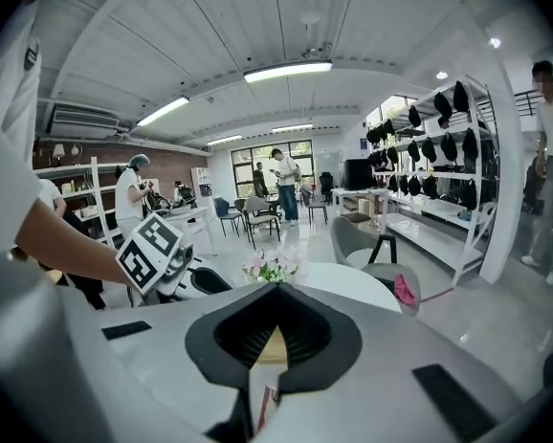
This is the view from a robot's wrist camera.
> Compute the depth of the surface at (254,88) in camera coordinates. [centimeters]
approx. 220.2 centimeters
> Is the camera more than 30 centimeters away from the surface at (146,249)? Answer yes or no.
no
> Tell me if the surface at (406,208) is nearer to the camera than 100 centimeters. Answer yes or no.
no
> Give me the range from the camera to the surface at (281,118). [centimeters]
approx. 348.0 centimeters
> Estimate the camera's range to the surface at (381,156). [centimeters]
approx. 199.6 centimeters
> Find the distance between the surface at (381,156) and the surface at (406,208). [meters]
approx. 1.330 meters
